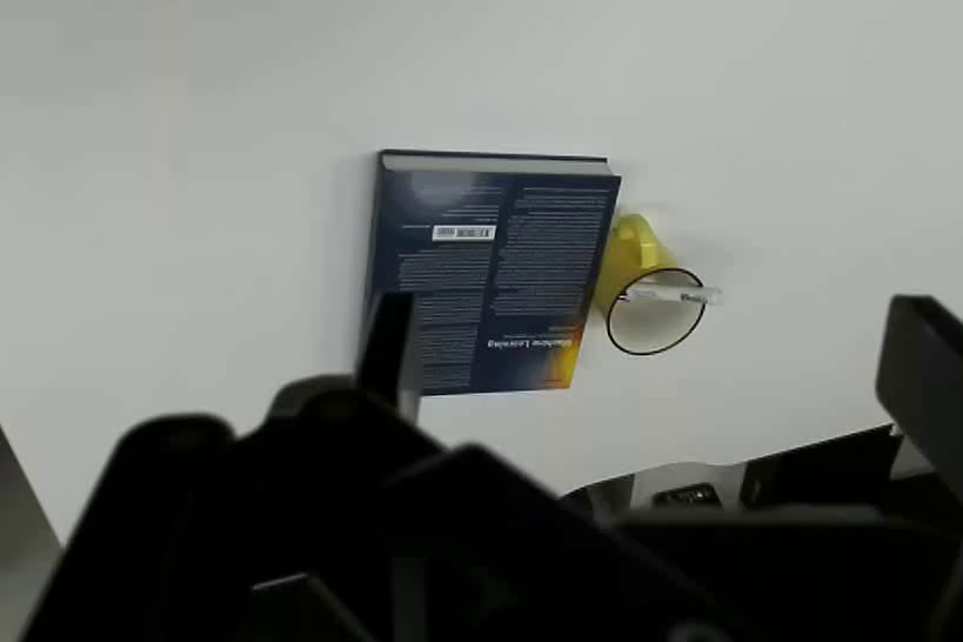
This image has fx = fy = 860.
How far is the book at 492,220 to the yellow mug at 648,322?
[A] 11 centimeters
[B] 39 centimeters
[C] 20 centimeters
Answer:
[C] 20 centimeters
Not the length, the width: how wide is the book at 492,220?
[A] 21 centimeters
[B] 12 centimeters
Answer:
[A] 21 centimeters
